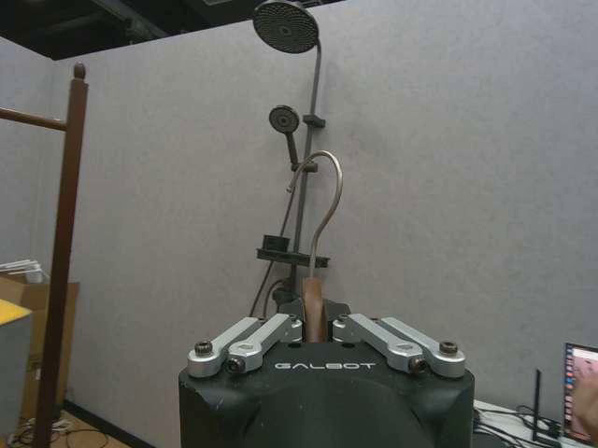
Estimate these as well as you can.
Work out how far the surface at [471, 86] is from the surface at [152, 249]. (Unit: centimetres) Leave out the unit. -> 156.2
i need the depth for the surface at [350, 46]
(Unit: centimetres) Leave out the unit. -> 126.6
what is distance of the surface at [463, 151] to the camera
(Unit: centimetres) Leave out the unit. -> 105.1
